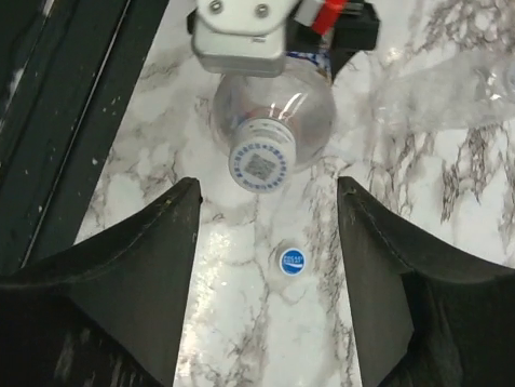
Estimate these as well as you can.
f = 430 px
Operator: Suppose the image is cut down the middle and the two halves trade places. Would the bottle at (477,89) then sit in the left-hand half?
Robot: yes
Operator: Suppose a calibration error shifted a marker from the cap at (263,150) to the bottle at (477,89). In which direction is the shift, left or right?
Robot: right
